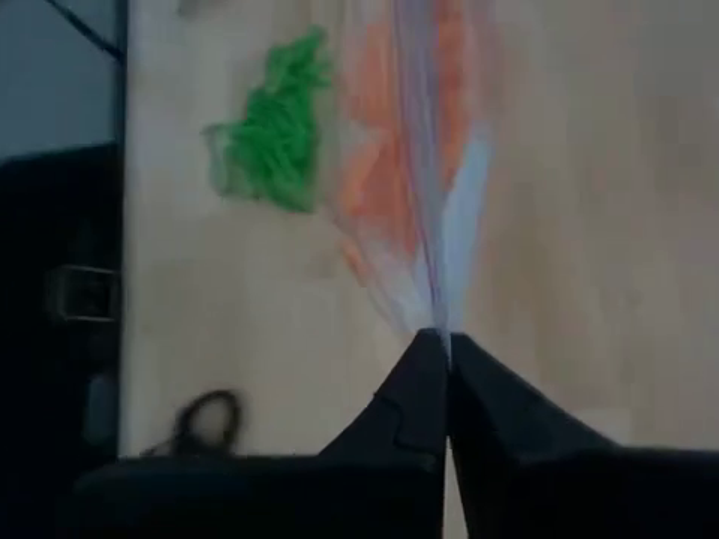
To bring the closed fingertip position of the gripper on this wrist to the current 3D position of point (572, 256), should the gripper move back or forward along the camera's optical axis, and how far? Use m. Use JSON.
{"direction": "forward", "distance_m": 0.177}

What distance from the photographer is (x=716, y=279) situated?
0.820 feet

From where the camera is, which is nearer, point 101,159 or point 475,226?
point 475,226

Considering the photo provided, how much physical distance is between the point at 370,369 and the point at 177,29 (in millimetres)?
382

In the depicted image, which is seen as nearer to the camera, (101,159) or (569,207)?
(569,207)

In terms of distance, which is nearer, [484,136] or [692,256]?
[692,256]

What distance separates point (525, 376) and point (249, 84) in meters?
0.33

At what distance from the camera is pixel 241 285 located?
15.33 inches

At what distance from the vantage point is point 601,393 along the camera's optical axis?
264mm

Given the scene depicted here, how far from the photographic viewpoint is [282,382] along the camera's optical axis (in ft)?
1.17

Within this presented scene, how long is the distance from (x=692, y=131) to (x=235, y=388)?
0.35m

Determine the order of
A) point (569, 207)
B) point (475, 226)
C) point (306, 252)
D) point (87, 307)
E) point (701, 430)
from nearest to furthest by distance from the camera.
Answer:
point (701, 430), point (569, 207), point (475, 226), point (306, 252), point (87, 307)

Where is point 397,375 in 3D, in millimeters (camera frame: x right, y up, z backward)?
(7, -18, -81)

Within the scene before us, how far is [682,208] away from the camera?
0.865 ft

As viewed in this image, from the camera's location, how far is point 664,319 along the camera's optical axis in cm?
25.8

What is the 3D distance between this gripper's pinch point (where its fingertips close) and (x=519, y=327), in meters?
0.20

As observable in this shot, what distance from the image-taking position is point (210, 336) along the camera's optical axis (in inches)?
15.49

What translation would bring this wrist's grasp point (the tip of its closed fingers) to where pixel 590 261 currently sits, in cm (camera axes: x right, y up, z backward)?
(11.9, 2.4, -17.2)

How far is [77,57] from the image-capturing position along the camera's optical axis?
544 millimetres

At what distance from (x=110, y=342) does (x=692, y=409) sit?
1.427 ft

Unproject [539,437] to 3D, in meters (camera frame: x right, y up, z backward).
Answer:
(0.023, -0.021, -0.059)

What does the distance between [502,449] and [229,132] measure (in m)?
0.37

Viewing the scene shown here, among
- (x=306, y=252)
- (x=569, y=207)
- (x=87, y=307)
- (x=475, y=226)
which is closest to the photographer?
(x=569, y=207)

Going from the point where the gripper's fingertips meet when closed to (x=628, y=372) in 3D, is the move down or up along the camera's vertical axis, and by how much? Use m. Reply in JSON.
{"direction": "down", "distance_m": 0.038}

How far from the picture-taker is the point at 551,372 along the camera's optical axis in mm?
278

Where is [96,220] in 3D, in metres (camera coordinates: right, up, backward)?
(-0.237, 0.044, -0.456)

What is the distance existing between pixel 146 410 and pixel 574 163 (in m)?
0.37
